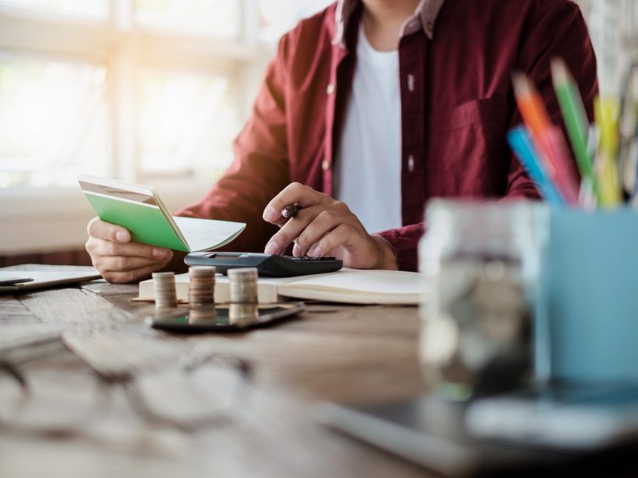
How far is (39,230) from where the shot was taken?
2.76 m

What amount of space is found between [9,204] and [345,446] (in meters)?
2.48

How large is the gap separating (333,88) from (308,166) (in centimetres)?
21

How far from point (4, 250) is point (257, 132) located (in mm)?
1119

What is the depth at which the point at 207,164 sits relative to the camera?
361 centimetres

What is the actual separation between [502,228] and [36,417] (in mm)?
331

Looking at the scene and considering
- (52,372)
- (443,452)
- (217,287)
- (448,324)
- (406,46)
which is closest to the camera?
(443,452)

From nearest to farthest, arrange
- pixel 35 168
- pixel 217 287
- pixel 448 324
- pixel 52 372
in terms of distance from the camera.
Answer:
1. pixel 448 324
2. pixel 52 372
3. pixel 217 287
4. pixel 35 168

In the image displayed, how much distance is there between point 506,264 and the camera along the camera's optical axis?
500 mm

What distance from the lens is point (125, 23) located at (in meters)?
3.00

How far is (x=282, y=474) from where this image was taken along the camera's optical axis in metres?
0.41

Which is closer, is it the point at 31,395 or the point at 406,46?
the point at 31,395

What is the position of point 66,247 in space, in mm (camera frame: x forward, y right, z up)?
(2830, -917, -29)

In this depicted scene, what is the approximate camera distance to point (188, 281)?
107cm

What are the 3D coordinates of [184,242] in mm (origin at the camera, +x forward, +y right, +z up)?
(1222, -211, -5)

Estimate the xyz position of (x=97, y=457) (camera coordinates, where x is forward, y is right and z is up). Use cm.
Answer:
(44, -13, -12)

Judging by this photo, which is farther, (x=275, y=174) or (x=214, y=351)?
(x=275, y=174)

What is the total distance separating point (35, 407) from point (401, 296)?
536mm

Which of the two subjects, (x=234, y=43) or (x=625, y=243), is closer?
(x=625, y=243)

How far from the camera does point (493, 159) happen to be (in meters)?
1.81

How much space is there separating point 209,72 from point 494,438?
10.6 feet

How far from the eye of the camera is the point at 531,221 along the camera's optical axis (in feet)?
1.73

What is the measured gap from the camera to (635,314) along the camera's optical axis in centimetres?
52
